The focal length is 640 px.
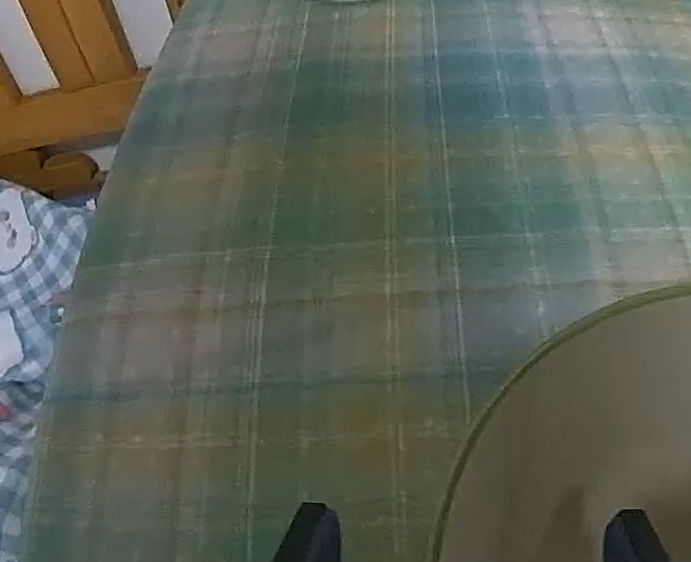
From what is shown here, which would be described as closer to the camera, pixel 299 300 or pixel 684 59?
pixel 299 300

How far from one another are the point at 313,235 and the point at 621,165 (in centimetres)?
13.9

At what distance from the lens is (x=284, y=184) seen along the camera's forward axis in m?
0.281

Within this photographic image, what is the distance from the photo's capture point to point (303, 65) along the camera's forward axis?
0.331 meters

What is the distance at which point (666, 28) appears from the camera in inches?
12.81

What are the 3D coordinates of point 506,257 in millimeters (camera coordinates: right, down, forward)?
(62, -10, 242)

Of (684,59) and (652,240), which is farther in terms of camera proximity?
(684,59)

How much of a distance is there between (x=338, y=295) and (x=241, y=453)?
70 mm

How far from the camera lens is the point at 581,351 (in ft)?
0.394

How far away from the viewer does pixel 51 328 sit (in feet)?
1.799

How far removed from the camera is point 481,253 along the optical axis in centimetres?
24.5

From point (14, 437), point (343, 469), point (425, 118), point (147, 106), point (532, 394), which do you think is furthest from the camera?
point (14, 437)

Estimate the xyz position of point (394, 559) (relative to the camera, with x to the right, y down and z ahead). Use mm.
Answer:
(13, 86, 184)

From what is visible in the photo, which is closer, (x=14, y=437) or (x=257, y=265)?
(x=257, y=265)

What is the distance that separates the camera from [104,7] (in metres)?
0.588

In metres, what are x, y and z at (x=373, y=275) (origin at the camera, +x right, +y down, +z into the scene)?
(0.011, -0.002, 0.246)

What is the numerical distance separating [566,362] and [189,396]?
15.0 centimetres

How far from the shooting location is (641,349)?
122mm

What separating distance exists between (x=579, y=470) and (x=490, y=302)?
0.112 m

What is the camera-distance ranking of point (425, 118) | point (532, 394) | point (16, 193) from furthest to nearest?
point (16, 193) > point (425, 118) > point (532, 394)

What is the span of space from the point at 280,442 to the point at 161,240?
0.111 m

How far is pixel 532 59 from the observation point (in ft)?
1.029

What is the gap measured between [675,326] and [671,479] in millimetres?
39
